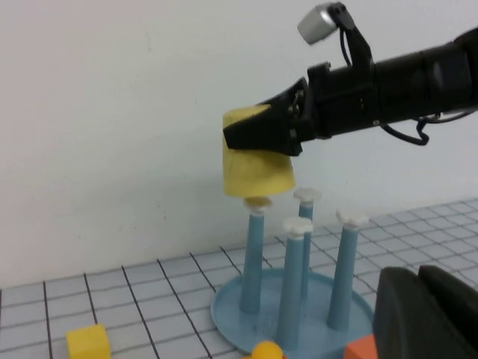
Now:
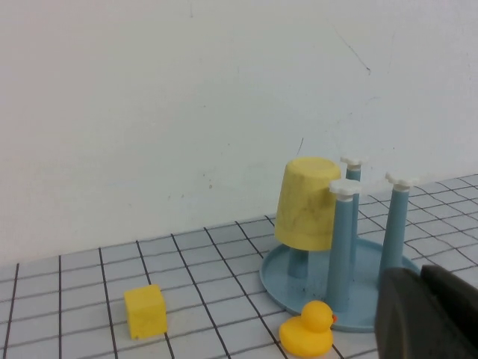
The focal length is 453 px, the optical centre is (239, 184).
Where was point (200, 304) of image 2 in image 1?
[148, 344]
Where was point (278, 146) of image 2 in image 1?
hidden
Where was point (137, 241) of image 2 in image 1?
[84, 275]
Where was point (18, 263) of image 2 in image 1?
out of view
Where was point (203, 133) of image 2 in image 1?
[158, 164]
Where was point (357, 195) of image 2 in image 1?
[308, 233]
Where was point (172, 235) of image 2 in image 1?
[122, 267]
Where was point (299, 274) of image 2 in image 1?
[251, 310]
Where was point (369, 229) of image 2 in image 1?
[322, 262]
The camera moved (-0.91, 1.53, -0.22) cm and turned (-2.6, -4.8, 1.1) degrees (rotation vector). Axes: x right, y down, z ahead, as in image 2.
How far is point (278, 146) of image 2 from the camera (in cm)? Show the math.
In image 1: hidden, so can't triangulate
Depth: about 62.6 cm
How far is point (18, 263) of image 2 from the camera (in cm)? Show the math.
In image 1: out of view, so can't triangulate
Depth: about 54.1 cm
